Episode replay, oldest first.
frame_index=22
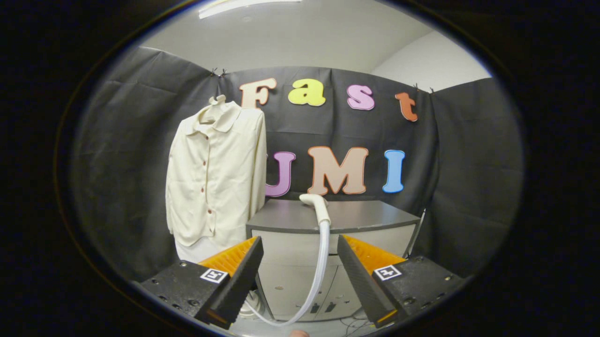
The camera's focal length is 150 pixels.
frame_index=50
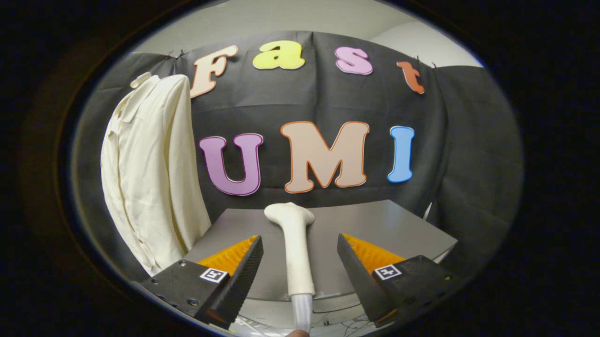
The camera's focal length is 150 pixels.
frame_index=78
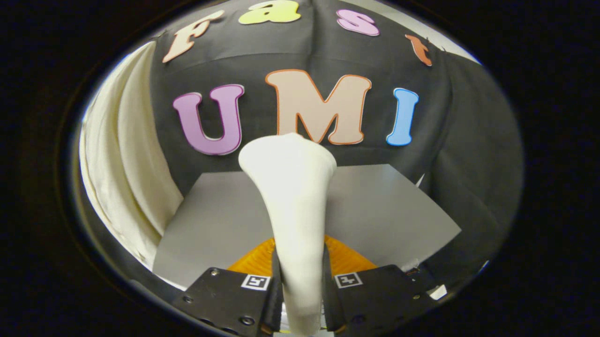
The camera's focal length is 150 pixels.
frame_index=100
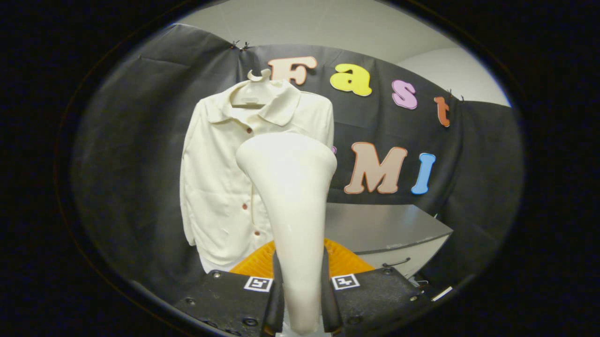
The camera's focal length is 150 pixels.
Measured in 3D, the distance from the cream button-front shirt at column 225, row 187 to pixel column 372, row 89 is 0.860 metres.
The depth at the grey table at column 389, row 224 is 0.435 metres.
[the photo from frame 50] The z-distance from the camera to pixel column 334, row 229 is 0.353 metres.
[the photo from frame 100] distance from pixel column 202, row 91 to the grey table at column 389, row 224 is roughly 1.035 metres
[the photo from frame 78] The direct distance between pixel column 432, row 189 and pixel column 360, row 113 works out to 0.749 metres.
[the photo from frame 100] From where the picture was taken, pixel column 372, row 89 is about 0.639 metres away.
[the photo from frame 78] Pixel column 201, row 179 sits 0.382 metres from the camera.
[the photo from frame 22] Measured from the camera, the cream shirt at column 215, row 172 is 0.431 metres away.
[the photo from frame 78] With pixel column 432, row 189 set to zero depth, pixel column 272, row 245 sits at -0.571 metres.
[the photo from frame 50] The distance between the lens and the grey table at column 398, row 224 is 0.330 metres.
